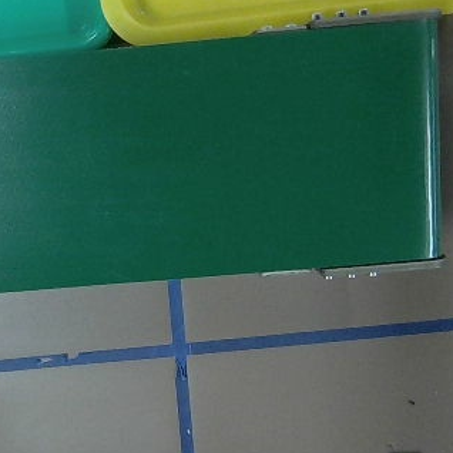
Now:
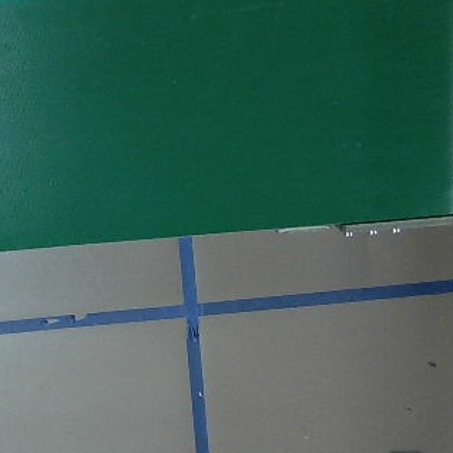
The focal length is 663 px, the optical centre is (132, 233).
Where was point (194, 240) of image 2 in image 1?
[182, 283]
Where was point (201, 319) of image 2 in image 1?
[189, 358]
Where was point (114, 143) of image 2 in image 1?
[107, 190]
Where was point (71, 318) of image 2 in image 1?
[64, 357]
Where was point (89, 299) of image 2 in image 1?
[81, 339]
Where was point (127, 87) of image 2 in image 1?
[119, 139]
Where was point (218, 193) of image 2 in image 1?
[205, 238]
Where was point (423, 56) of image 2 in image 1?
[395, 112]
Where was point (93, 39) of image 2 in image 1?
[87, 94]
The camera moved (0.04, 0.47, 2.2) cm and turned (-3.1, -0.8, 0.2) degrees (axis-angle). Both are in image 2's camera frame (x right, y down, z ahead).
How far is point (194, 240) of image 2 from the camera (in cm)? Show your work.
Same point in image 1: (182, 283)
Lens distortion: small
Corrected for the turn = (182, 283) rotated by (3.1, 0.8, -0.2) degrees = (191, 247)
Shift in y = 247 - 240 = 7 px, too small to triangulate
Depth by eye: about 48.6 cm
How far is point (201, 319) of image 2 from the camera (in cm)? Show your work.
Same point in image 1: (189, 358)
Lens distortion: small
Corrected for the turn = (189, 358) rotated by (3.1, 0.8, -0.2) degrees = (198, 321)
Shift in x = 198 - 201 = -3 px, too small to triangulate
Depth by eye: about 50.1 cm
